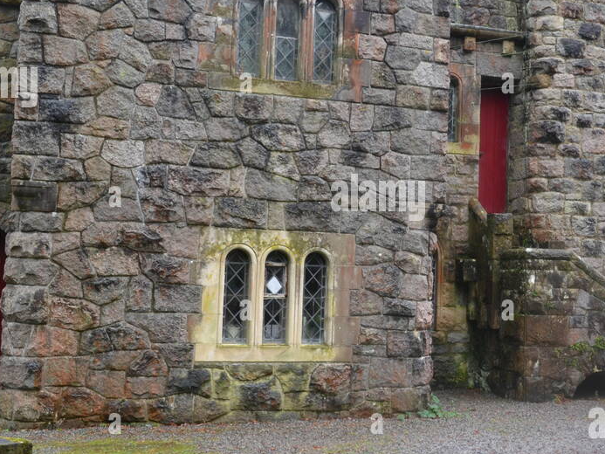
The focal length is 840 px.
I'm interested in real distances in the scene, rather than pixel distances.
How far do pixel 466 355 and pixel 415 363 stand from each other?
2.70 meters

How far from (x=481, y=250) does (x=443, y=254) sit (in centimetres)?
58

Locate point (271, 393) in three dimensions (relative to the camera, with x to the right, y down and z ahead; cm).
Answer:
(-34, 185, 944)

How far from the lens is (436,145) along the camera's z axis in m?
10.1

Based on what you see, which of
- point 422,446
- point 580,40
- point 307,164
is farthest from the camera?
point 580,40

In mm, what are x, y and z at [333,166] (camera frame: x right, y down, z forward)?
(360, -702, 9807)

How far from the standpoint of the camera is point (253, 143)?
9601 mm

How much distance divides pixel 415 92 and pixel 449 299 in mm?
3582

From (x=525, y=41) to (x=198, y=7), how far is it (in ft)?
17.6

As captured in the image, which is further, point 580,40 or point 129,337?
point 580,40

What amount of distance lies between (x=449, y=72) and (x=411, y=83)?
144cm

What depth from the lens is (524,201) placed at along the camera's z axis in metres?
12.3

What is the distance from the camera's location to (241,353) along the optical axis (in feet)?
31.0

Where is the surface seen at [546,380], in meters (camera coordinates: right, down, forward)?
(3.22, 2.03, 10.93)

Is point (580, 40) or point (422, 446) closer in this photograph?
point (422, 446)

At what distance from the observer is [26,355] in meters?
8.91

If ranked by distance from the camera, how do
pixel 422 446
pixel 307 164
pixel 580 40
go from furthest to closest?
pixel 580 40 → pixel 307 164 → pixel 422 446

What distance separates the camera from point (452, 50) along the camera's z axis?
1268cm

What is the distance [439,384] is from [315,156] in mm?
4280

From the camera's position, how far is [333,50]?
10037 mm

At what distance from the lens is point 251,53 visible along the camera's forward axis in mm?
9846

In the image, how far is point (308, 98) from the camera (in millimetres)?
9811
